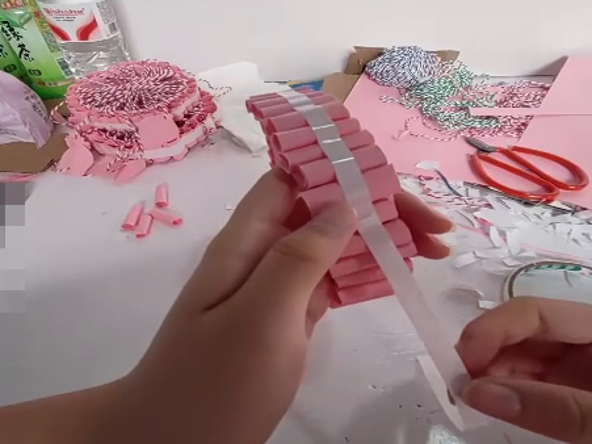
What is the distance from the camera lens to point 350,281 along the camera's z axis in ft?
0.502

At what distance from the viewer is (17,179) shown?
1.203 feet

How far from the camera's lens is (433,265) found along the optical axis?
29.9cm

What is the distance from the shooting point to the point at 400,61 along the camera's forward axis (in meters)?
0.443

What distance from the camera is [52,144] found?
40.4cm

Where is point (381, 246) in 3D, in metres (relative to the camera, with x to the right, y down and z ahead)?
(0.027, 0.010, 0.140)

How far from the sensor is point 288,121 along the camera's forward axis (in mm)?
139

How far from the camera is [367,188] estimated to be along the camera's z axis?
0.136 meters

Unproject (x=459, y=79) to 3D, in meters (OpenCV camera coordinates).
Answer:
(0.190, -0.218, 0.465)

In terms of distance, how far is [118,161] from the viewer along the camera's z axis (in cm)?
36.5

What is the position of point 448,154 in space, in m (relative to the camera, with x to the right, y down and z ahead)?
(0.140, -0.083, 0.385)

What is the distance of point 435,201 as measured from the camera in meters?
0.349
